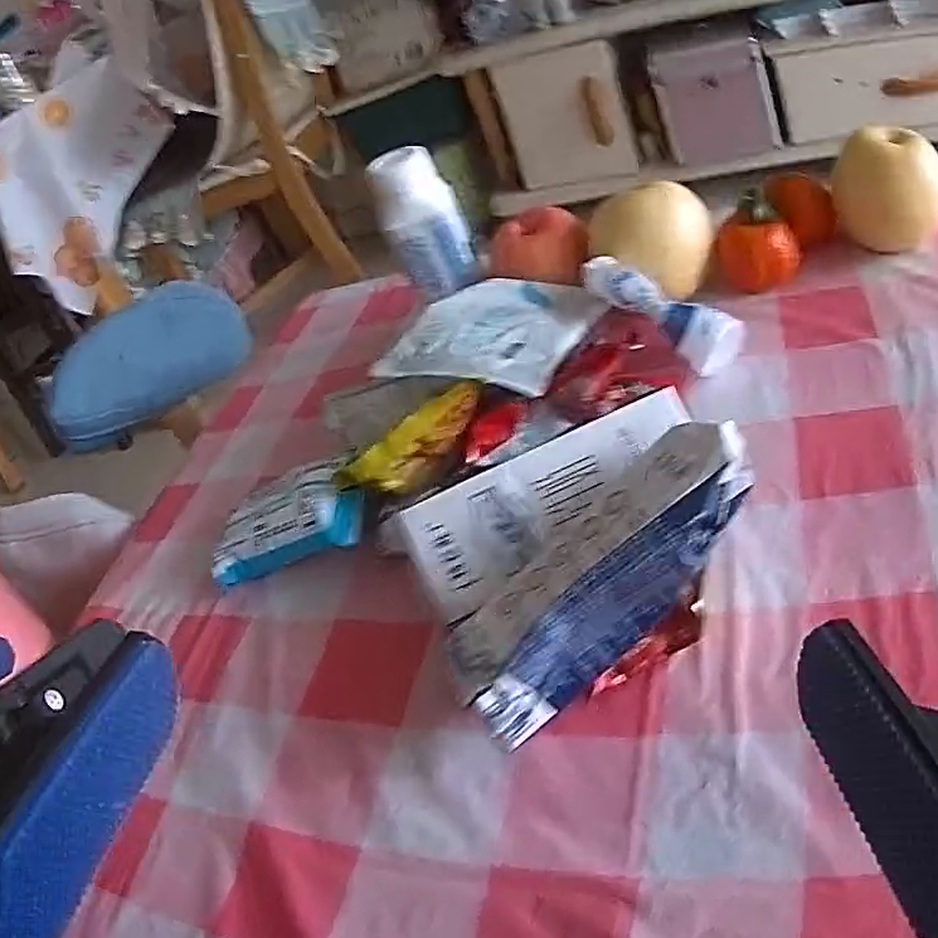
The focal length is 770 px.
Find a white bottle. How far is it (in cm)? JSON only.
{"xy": [421, 218], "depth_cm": 48.4}
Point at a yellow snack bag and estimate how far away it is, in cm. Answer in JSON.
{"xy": [414, 436], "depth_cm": 37.4}
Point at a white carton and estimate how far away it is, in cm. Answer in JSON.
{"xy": [560, 508], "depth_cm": 32.3}
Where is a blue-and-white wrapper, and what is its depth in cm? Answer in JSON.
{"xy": [287, 528], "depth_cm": 39.5}
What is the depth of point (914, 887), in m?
0.07
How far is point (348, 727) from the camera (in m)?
0.32
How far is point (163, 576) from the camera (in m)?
0.45
